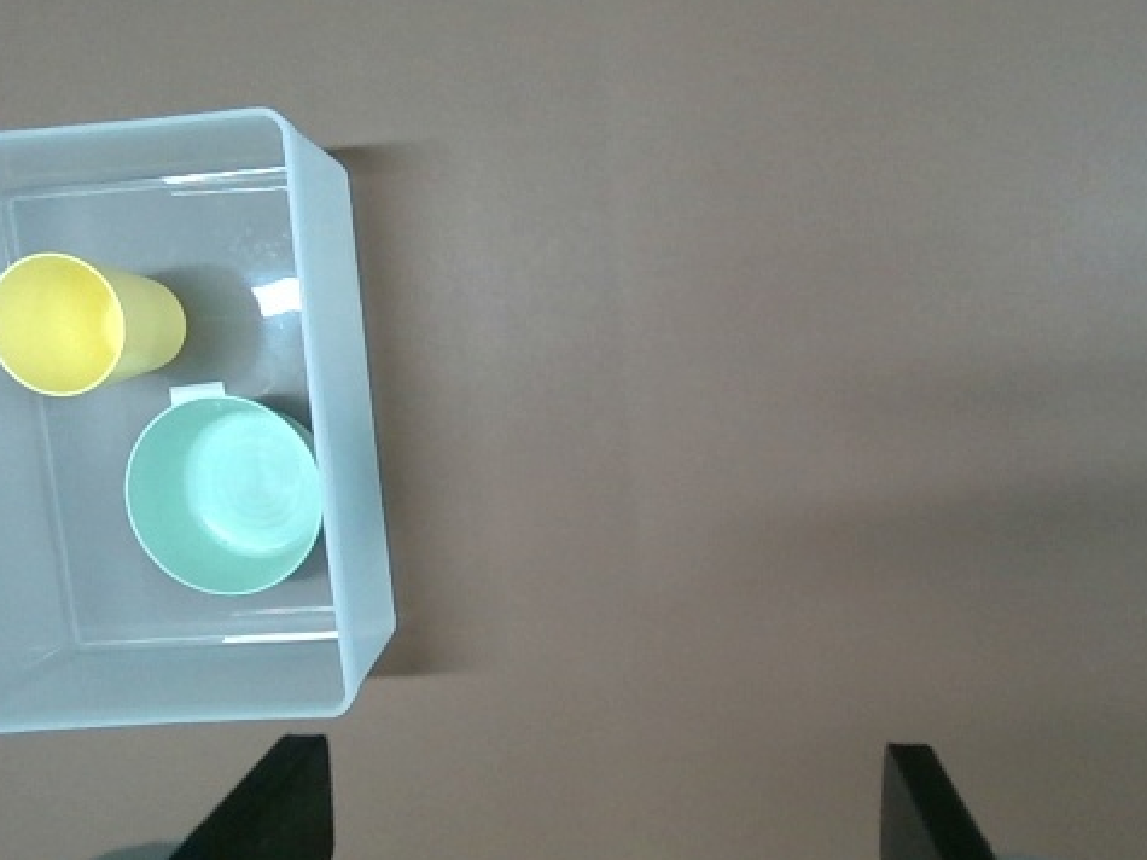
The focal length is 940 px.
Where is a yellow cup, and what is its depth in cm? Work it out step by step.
Location: (73, 327)
Endpoints: (65, 395), (101, 267)
Span in the image = √((101 - 65)² + (395 - 267)²) = 133 px
Actual span ≈ 7.8 cm
Distance from the camera = focal length × actual span / span in the image = 940 × 7.8 / 133 = 55.1 cm
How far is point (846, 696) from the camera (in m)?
0.595
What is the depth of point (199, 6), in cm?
56.0
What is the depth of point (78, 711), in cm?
52.1
